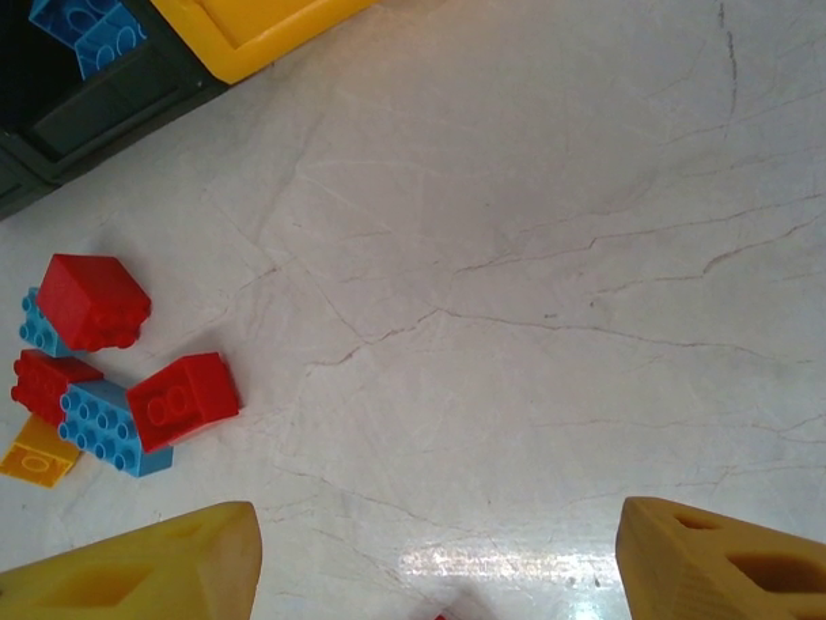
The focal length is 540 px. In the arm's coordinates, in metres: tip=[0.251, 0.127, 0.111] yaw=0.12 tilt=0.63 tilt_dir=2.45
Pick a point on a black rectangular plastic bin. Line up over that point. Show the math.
Black rectangular plastic bin: at (64, 123)
Where the gripper would land: (566, 424)
Error right in the picture ≈ -0.208 m
Error up in the picture ≈ 0.124 m
Picture right, in the arm's axes = (cos(yaw), sin(yaw)) = (cos(0.12), sin(0.12)) = (0.993, 0.120)
Picture up, in the arm's axes = (-sin(yaw), cos(yaw)) = (-0.120, 0.993)
Move = error right × picture right + error up × picture up = -0.208 × (0.993, 0.120) + 0.124 × (-0.120, 0.993) = (-0.221, 0.098) m
Target = tip + move = (0.251, 0.127) + (-0.221, 0.098) = (0.030, 0.225) m
Length of the move = √((-0.221)² + 0.098²) = 0.242 m
Already lined up (within 0.02 m)? 0.242 ≥ 0.02, so no
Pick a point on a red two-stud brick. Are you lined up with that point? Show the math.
Red two-stud brick: at (88, 298)
Where the gripper would land: (566, 424)
Error right in the picture ≈ -0.217 m
Error up in the picture ≈ 0.047 m
Picture right, in the arm's axes = (cos(yaw), sin(yaw)) = (cos(0.12), sin(0.12)) = (0.993, 0.120)
Picture up, in the arm's axes = (-sin(yaw), cos(yaw)) = (-0.120, 0.993)
Move = error right × picture right + error up × picture up = -0.217 × (0.993, 0.120) + 0.047 × (-0.120, 0.993) = (-0.221, 0.021) m
Target = tip + move = (0.251, 0.127) + (-0.221, 0.021) = (0.030, 0.148) m
Length of the move = √((-0.221)² + 0.021²) = 0.222 m
Lined up (within 0.02 m)? 0.222 ≥ 0.02, so no
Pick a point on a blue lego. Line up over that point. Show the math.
Blue lego: at (98, 424)
Where the gripper would land: (566, 424)
Error right in the picture ≈ -0.229 m
Error up in the picture ≈ -0.016 m
Picture right, in the arm's axes = (cos(yaw), sin(yaw)) = (cos(0.12), sin(0.12)) = (0.993, 0.120)
Picture up, in the arm's axes = (-sin(yaw), cos(yaw)) = (-0.120, 0.993)
Move = error right × picture right + error up × picture up = -0.229 × (0.993, 0.120) + (-0.016) × (-0.120, 0.993) = (-0.225, -0.043) m
Target = tip + move = (0.251, 0.127) + (-0.225, -0.043) = (0.026, 0.084) m
Length of the move = √((-0.225)² + (-0.043)²) = 0.229 m
Already lined up (within 0.02 m)? 0.229 ≥ 0.02, so no
